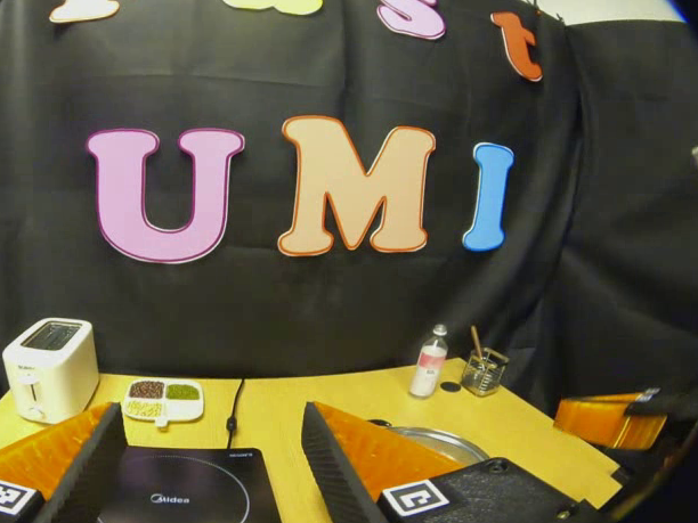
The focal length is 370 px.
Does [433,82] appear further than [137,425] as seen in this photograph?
Yes

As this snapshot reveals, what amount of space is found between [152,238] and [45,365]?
0.333 metres

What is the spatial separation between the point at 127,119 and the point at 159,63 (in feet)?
0.473

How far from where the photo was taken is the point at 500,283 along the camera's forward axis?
37.02 inches

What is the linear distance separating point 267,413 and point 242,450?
17.7cm

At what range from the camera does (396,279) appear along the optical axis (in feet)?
2.692

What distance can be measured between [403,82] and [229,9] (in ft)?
1.323

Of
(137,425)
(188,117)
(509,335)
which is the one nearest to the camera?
(137,425)

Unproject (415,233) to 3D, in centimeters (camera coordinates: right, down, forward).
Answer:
(15.0, -6.8, 79.8)

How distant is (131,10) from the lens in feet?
1.550

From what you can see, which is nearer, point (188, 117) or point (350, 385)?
point (188, 117)

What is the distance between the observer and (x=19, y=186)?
474 millimetres

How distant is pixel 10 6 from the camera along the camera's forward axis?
34.6cm

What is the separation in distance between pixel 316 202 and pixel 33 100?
63.0 cm

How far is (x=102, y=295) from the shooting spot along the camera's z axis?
1.921ft

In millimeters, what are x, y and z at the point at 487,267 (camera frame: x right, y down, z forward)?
(375, 19, 921)

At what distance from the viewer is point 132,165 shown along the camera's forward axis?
1.820 feet

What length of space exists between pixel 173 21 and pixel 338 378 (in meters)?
0.948

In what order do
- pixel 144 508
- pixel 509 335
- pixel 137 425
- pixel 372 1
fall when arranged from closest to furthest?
pixel 144 508 < pixel 137 425 < pixel 372 1 < pixel 509 335

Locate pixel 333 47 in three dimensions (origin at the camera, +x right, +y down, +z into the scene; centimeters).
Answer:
(1.0, -49.1, 63.4)

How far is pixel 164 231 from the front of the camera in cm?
60.6

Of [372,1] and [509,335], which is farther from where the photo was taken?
[509,335]

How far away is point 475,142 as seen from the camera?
2.673 feet
